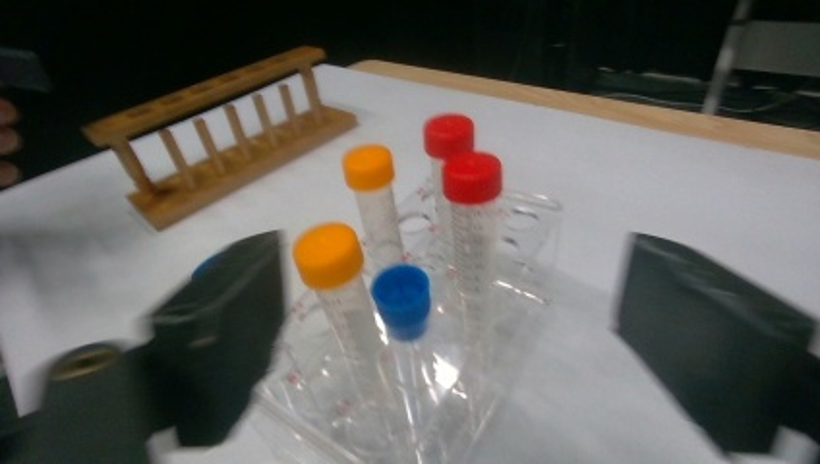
Operator: When packing a bag, which of the wooden tube rack near column 167, row 198 or the red cap near column 470, row 173 is the less bulky item to fit in?
Robot: the red cap
Operator: If a curtain were drawn across the photo starting from the left edge, would the wooden tube rack near column 167, row 198 be hidden before the centre is?
Robot: yes
Operator: If each were laid down on its own shelf, which would need the shorter shelf, the wooden tube rack near column 167, row 198 or the blue cap near column 399, row 289?
Robot: the blue cap
Operator: If the wooden tube rack near column 167, row 198 gets towed away from the middle of the image, which side goes last, left or right?
Robot: right
Operator: Which is safer from a crop that removes the top part of the photo, the red cap near column 470, row 173 or the blue cap near column 399, row 289?
Robot: the blue cap
